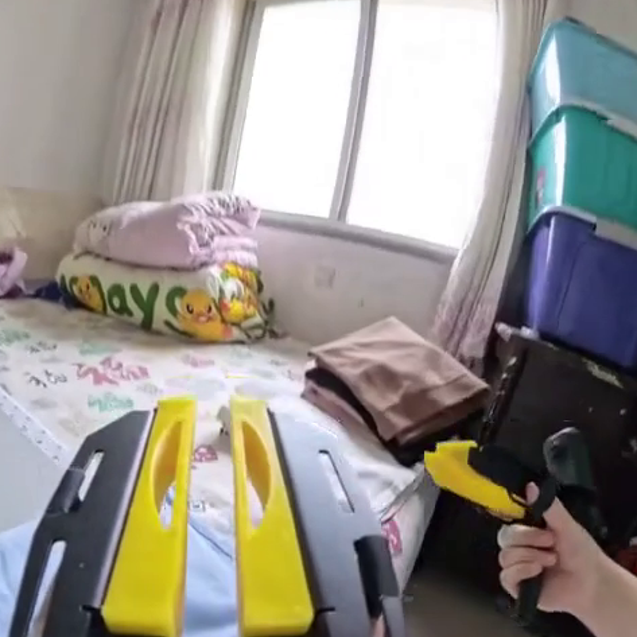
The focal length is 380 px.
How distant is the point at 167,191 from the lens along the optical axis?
2.237 metres

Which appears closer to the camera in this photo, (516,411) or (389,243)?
(516,411)

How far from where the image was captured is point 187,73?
2.116 meters

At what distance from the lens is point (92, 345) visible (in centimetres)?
126.3

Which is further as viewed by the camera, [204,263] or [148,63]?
[148,63]

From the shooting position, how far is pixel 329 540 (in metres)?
0.071

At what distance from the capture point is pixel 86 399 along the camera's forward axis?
0.832 metres

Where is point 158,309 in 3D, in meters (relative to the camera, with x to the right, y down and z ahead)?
(-0.688, -0.056, 1.548)

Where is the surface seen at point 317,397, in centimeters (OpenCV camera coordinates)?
(0.0, 23.7, 113.7)

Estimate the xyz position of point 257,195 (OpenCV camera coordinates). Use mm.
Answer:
(-362, -806, 2422)

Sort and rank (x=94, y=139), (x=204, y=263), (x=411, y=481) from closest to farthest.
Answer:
(x=411, y=481), (x=204, y=263), (x=94, y=139)

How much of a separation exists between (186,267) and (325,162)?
1.183 m

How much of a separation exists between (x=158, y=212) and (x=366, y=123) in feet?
4.378

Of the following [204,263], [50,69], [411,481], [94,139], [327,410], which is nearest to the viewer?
[411,481]

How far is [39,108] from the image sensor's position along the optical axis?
194.8 centimetres

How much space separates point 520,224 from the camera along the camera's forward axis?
57.37 inches

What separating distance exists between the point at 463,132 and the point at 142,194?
197.0 centimetres

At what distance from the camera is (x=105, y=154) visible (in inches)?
101.47

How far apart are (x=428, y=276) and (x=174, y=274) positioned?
1.185 m

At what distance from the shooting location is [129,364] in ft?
3.784

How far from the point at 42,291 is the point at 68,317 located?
1.564 ft

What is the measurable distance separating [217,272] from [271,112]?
4.687 ft
